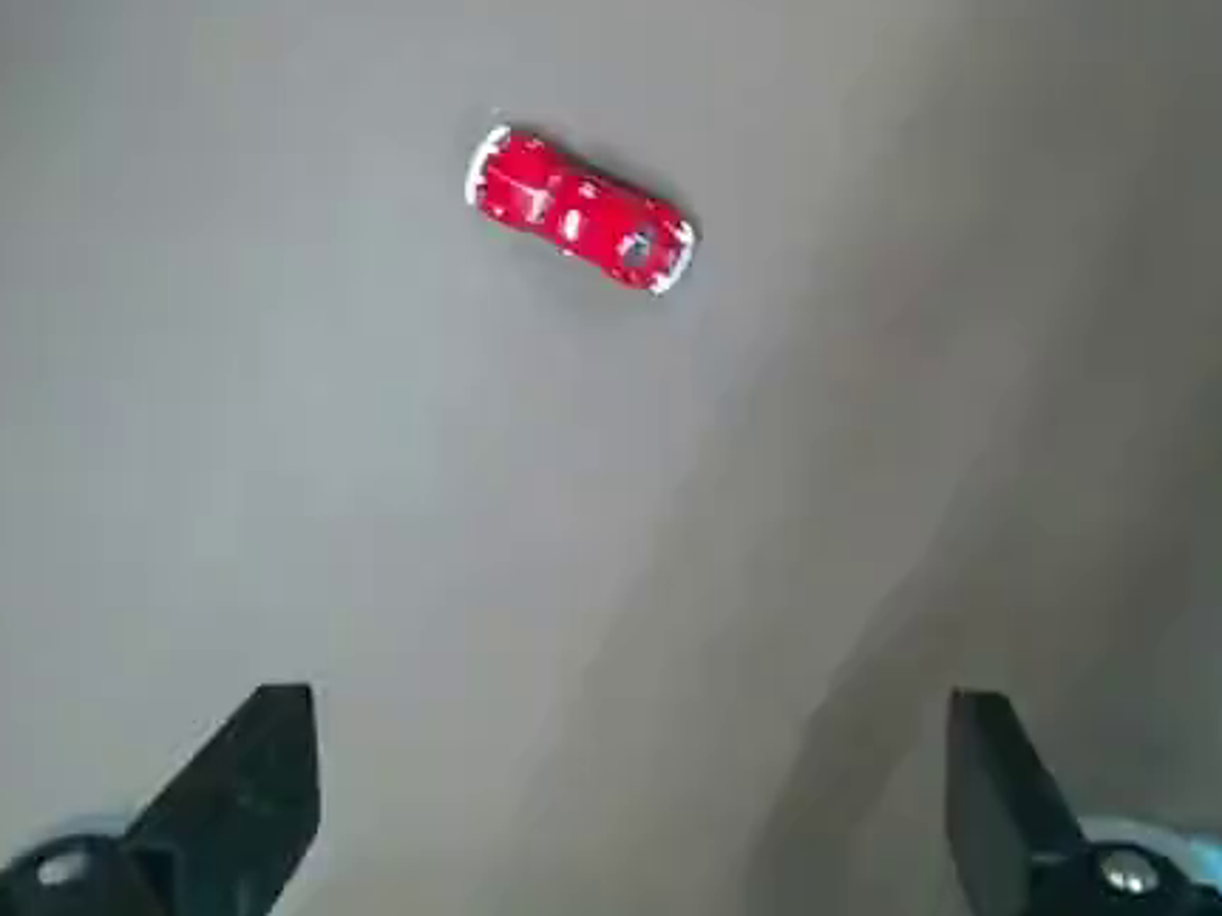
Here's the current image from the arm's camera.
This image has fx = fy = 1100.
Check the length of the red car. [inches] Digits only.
4.8

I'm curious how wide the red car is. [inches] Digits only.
1.6

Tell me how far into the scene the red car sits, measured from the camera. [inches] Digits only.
21.6

